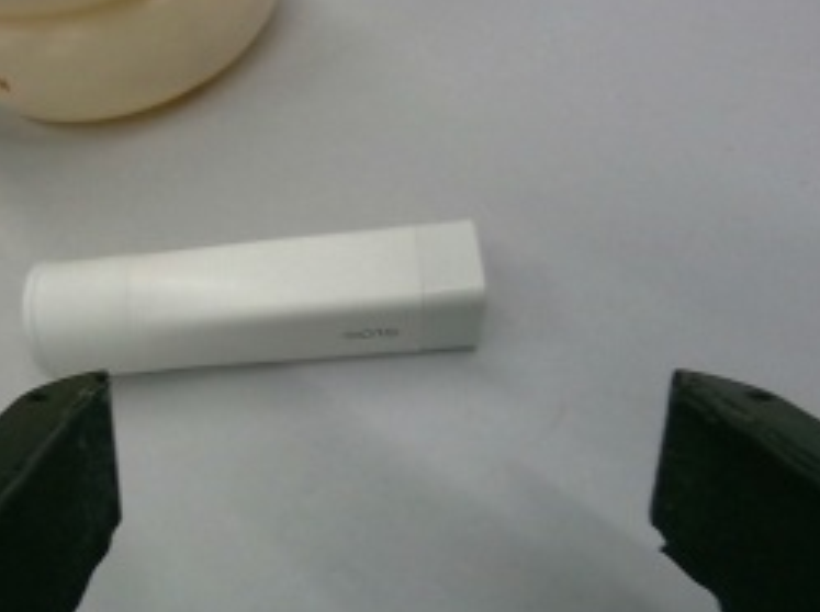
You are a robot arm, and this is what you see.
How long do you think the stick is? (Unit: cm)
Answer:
8.7 centimeters
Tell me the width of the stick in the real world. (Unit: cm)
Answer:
2.3 centimeters
